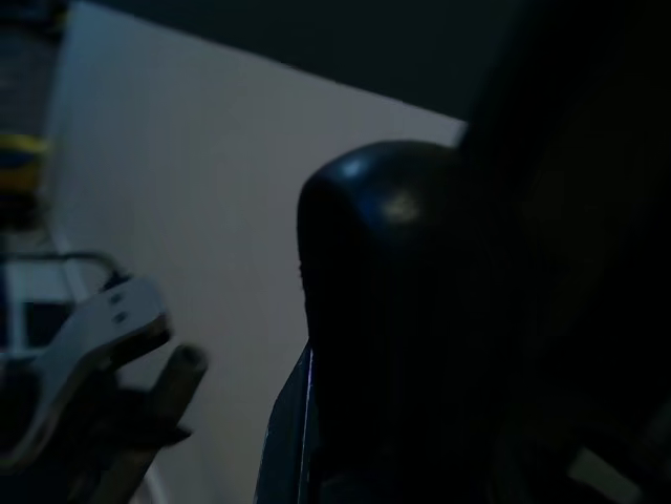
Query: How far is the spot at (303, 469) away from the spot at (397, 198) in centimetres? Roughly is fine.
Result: approx. 5 centimetres
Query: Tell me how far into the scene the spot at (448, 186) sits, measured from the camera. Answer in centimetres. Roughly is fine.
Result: approx. 8 centimetres
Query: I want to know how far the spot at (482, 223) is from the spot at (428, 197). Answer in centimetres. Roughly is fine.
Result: approx. 1 centimetre
